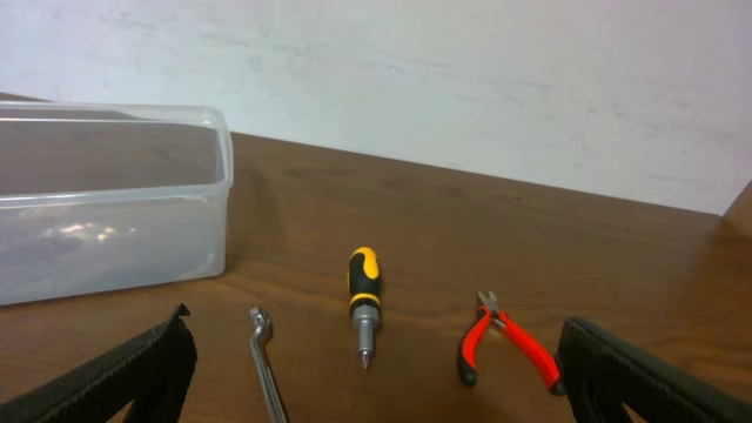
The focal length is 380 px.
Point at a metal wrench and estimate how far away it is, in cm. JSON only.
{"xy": [260, 316], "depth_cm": 30.5}
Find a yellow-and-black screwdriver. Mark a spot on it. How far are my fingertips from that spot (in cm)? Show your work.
Where the fingertips would meet: pixel (371, 350), depth ≈ 9.5 cm
Yellow-and-black screwdriver: pixel (364, 275), depth ≈ 32.7 cm
Ahead = object depth − fingertip depth = 32.7 − 9.5 = 23.2 cm
Right of the fingertips ≈ -0.6 cm
Down from the fingertips ≈ 2.1 cm
Total distance = √(ahead² + right² + down²) = √(23.2² + (-0.6)² + 2.1²) = 23.3 cm
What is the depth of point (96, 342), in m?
0.27
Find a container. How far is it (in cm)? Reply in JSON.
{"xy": [115, 170], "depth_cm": 40.1}
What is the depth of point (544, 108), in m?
0.56
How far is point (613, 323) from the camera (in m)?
0.36
